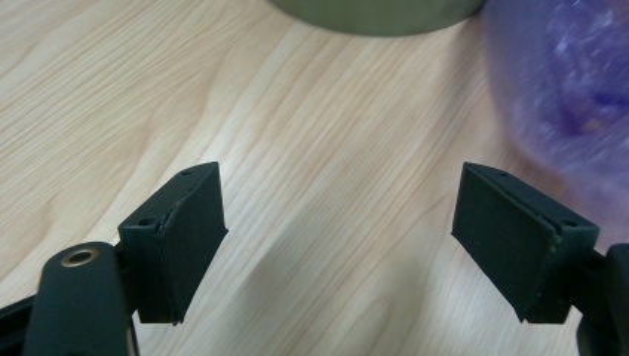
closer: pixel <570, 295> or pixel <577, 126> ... pixel <570, 295>
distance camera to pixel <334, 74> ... 162 mm
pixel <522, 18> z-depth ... 171 mm
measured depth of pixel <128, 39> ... 179 mm
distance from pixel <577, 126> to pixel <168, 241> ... 168 mm
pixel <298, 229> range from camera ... 125 mm
